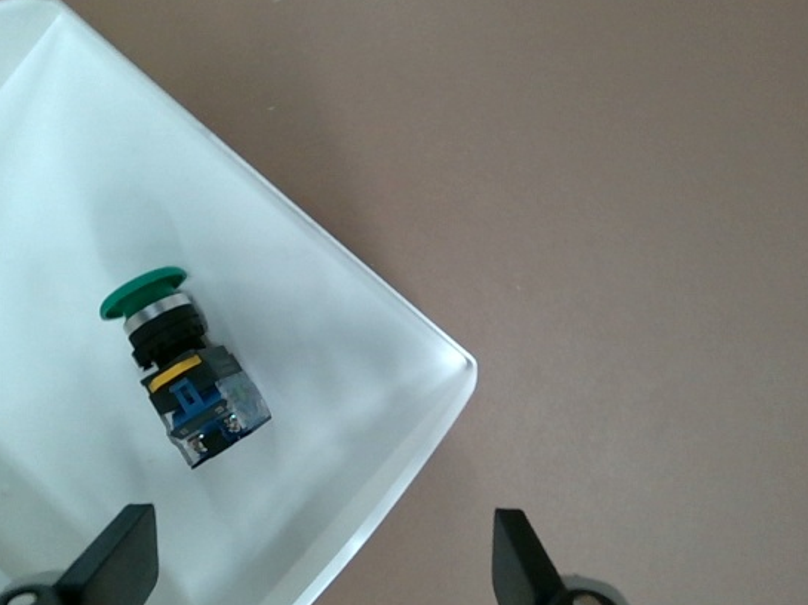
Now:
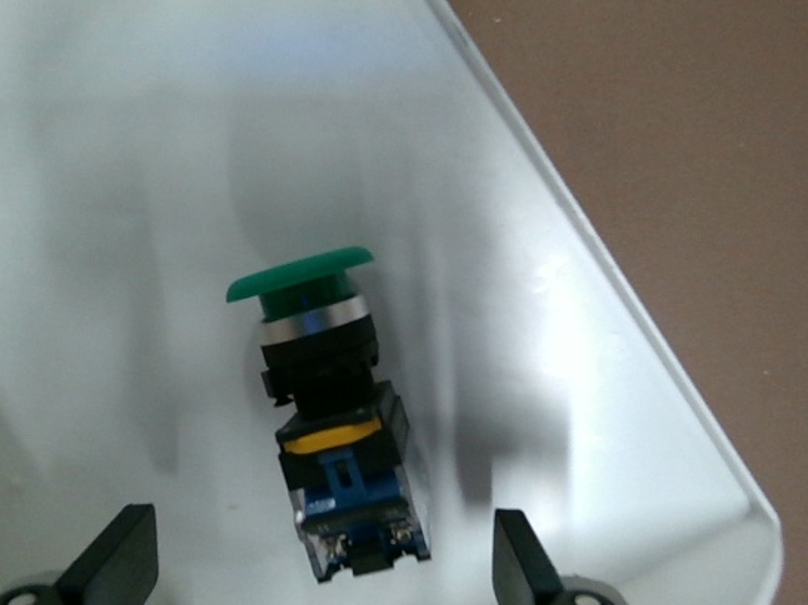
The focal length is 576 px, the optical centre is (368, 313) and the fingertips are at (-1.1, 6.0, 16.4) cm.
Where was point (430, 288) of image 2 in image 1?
[234, 281]
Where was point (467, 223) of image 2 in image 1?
[243, 237]
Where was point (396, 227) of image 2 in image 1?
[204, 251]
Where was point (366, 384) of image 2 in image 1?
[198, 343]
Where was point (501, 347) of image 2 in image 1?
[286, 306]
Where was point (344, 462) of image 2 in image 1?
[185, 388]
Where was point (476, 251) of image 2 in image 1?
[253, 252]
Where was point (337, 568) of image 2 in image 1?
[204, 459]
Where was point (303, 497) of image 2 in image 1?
[170, 418]
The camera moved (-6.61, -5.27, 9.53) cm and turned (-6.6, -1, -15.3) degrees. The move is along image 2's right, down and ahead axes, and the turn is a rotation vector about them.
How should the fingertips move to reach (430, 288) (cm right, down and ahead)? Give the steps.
In image 1: (234, 281)
Lens distortion: small
With the camera's turn undone = (234, 281) rotated by (6.6, 1, 15.3) degrees = (265, 181)
Shift in x = 265 - 430 = -165 px
Pixels from centre = 265 - 368 = -103 px
Depth = (focal length · move right - pixels from centre · move ahead) / shift = (576 · (-6.61) - (-103) · 9.53) / (-165) = (-3807.36 - (-981.59)) / (-165) = -2825.77 / (-165) = 17.1 cm
Right of the camera = (x - centre x) · depth / focal length = (430 - 368) · 17.1 / 576 = 1.8 cm
Down from the camera = (y - centre y) · depth / focal length = (288 - 313) · 17.1 / 576 = -0.7 cm
Offset = (right, down, depth) - fingertips = (1.8, -0.7, 17.1) - (-1.1, 6.0, 16.4) = (2.9, -6.7, 0.7) cm
Would closing now pinch that exact spot? no
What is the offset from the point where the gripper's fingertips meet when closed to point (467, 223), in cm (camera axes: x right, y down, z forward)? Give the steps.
In image 1: (243, 237)
Lens distortion: small
With the camera's turn undone = (243, 237) rotated by (6.6, 1, 15.3) degrees = (284, 139)
Shift in x = 284 - 467 = -183 px
Pixels from centre = 284 - 368 = -84 px
Depth = (focal length · move right - pixels from centre · move ahead) / shift = (576 · (-6.61) - (-84) · 9.53) / (-183) = (-3807.36 - (-800.52)) / (-183) = -3006.84 / (-183) = 16.4 cm
Right of the camera = (x - centre x) · depth / focal length = (467 - 368) · 16.4 / 576 = 2.8 cm
Down from the camera = (y - centre y) · depth / focal length = (223 - 313) · 16.4 / 576 = -2.6 cm
Offset = (right, down, depth) - fingertips = (2.8, -2.6, 16.4) - (-1.1, 6.0, 16.4) = (3.9, -8.6, 0.0) cm
Would closing now pinch that exact spot? no
